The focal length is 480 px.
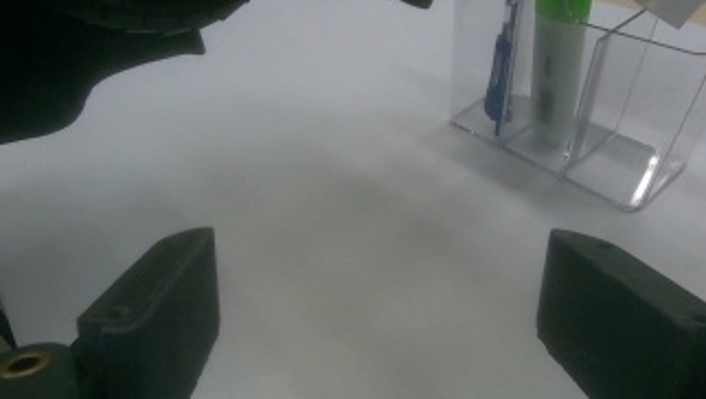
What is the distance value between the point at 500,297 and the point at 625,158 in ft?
0.299

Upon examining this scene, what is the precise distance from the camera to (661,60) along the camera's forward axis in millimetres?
199

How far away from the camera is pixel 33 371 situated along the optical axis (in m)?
0.058

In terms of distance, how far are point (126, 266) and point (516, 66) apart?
231 mm

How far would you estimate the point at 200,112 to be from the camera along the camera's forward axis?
0.354m

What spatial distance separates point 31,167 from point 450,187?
28.1 centimetres

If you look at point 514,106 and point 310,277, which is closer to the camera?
point 310,277

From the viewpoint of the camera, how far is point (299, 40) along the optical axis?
1.400ft

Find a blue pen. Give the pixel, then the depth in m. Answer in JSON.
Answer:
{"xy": [505, 60], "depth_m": 0.258}

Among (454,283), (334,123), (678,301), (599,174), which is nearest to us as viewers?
(678,301)

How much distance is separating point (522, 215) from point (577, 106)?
2.34 inches

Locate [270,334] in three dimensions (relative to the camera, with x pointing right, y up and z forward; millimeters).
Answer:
(-37, -61, 211)

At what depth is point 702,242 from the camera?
0.230m

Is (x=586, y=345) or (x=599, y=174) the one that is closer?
(x=586, y=345)

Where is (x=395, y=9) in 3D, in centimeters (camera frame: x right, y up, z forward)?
(3.9, 17.7, 45.6)

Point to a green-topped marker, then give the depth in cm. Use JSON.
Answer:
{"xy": [562, 36], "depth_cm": 22.6}

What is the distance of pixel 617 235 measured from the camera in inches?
9.34

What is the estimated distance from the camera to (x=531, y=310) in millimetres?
210

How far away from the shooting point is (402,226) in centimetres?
25.4
